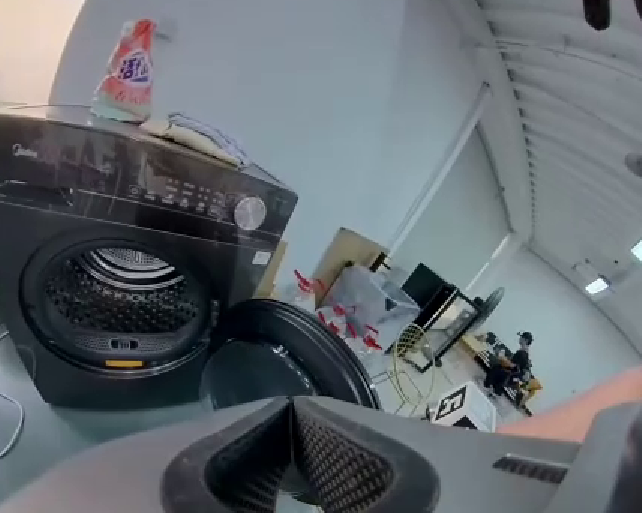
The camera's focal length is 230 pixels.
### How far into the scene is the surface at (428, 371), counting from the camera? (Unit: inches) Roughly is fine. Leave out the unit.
98

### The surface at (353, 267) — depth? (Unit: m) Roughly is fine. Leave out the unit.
1.69

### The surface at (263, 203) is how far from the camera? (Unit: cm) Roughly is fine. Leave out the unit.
40

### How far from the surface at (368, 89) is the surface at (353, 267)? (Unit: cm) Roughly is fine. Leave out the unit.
115

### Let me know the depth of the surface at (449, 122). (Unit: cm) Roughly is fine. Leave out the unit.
157

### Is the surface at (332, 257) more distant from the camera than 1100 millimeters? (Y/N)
Y

